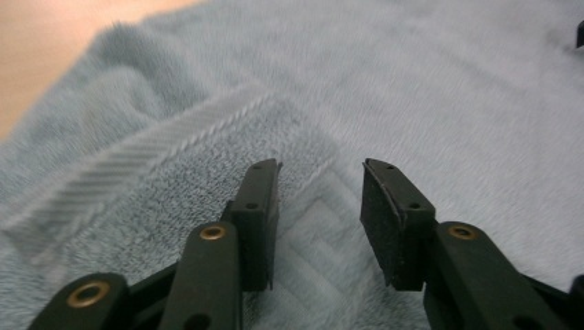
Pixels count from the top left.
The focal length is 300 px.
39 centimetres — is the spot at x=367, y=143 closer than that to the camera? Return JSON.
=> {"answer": true}
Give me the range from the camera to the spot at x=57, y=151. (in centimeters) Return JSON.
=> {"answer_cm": 14.1}
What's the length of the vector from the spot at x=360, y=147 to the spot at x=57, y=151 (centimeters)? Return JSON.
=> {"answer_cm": 15.7}
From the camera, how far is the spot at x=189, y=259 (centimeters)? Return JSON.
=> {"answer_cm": 6.1}
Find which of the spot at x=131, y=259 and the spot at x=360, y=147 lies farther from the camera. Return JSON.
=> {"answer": "spot at x=360, y=147"}
